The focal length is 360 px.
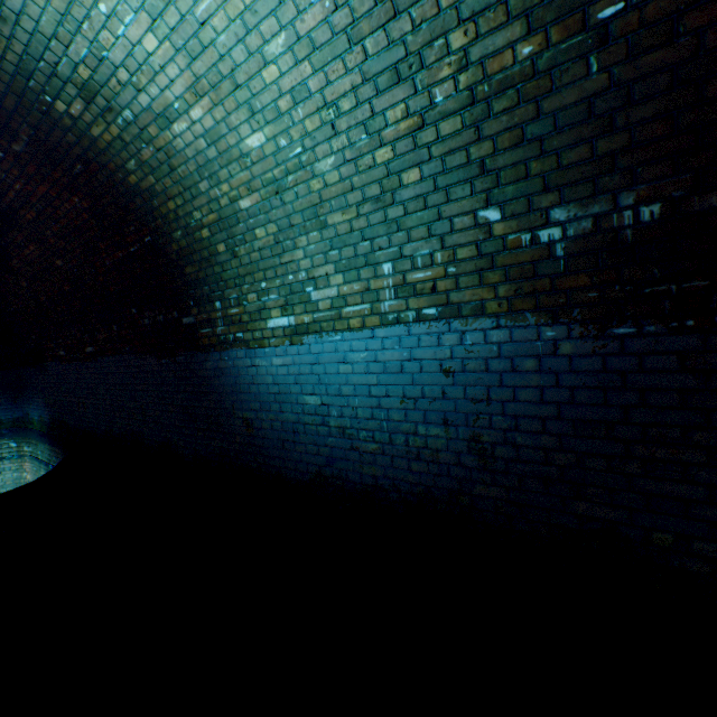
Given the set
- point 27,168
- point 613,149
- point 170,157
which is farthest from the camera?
point 27,168

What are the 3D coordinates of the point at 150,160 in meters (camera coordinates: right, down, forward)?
(-2.02, -1.92, 3.48)

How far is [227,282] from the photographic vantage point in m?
3.79

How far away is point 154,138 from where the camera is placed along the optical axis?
3.26 m

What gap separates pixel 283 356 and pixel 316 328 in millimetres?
511

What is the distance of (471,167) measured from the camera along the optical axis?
2180 mm

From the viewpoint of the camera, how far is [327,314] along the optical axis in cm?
306

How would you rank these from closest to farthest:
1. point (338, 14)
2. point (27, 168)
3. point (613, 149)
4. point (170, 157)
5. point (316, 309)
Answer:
1. point (613, 149)
2. point (338, 14)
3. point (316, 309)
4. point (170, 157)
5. point (27, 168)

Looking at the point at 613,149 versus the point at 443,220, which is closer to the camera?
the point at 613,149

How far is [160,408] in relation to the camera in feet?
16.5

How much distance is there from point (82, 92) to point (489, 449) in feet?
14.5

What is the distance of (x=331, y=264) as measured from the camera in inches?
116

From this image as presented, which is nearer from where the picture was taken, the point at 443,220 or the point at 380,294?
the point at 443,220

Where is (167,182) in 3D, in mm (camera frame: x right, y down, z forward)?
(-1908, -1762, 3580)

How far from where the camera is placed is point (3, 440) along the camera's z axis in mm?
9430

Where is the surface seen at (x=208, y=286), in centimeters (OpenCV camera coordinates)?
(-167, -80, 399)

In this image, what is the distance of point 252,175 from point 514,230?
7.25ft

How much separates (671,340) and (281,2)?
288cm

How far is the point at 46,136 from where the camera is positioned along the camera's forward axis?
366cm

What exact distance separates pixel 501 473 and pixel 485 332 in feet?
3.02

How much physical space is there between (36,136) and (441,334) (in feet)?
15.1

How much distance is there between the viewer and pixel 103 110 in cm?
320

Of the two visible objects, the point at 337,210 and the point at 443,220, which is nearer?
the point at 443,220
